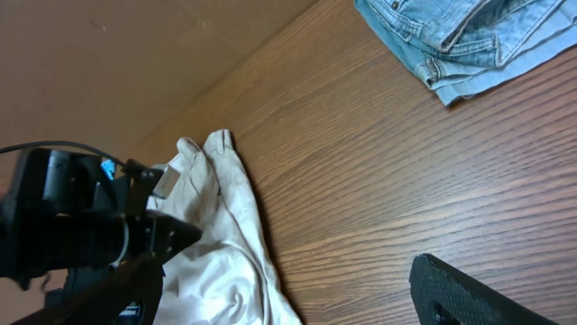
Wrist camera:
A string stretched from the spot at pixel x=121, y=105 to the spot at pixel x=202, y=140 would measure 7.7 inches.
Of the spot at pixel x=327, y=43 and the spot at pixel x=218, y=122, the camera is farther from the spot at pixel x=218, y=122.
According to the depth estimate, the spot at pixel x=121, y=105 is 24.2 inches from the camera.
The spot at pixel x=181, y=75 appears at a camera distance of 22.6 inches.
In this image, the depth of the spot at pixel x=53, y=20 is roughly 16.4 inches.
